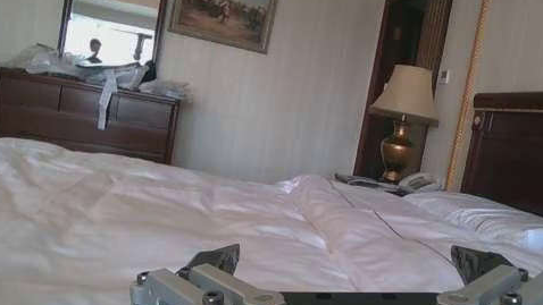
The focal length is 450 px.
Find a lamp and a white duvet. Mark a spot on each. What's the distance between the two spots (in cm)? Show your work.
Lamp: pixel (406, 98), depth ≈ 261.4 cm
White duvet: pixel (65, 225), depth ≈ 85.1 cm
Gap across the image ≈ 107.8 cm
Depth gap = 261.4 − 85.1 = 176.3 cm
Total distance = √(gap across the image² + depth gap²) = √(107.8² + 176.3²) = 206.6 cm
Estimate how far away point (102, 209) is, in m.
1.00
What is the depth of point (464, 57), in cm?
264.4
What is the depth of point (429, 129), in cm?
289.9
